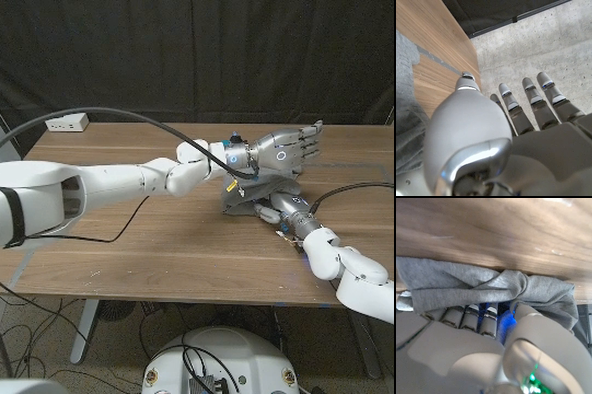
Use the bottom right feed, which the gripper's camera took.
Depth reading at the surface at (570, 302)?
=> 13.8 cm
please estimate depth for the surface at (571, 301)
=> 13.8 cm
What's the distance to the surface at (553, 309) from the camera position?
=> 13.7 cm
Distance from the surface at (571, 301) to the surface at (553, 309)?
=> 2.0 cm
depth of the surface at (460, 295)
=> 9.1 cm
